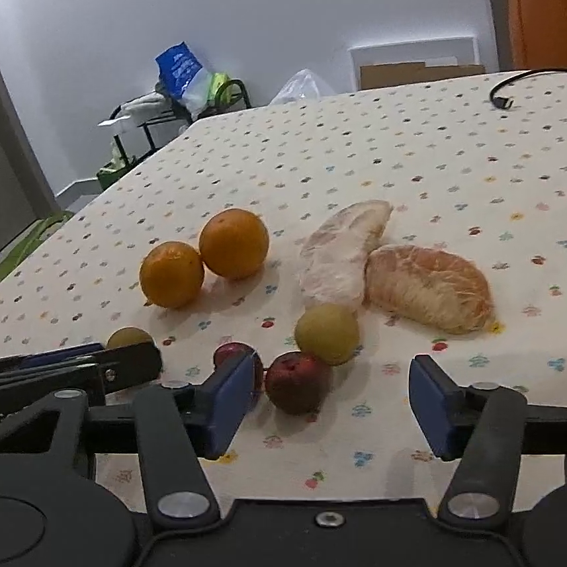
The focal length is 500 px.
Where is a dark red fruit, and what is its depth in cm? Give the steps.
Location: (298, 381)
Edges: (267, 369), (324, 398)
Apparent size = √((324 - 267)² + (398 - 369)²) = 64 px
Real size ≈ 2.6 cm
Depth = focal length · real size / apparent size = 500 · 2.6 / 64 = 20.3 cm
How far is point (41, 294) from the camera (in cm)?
33.1
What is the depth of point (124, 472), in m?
0.184
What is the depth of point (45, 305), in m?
0.318
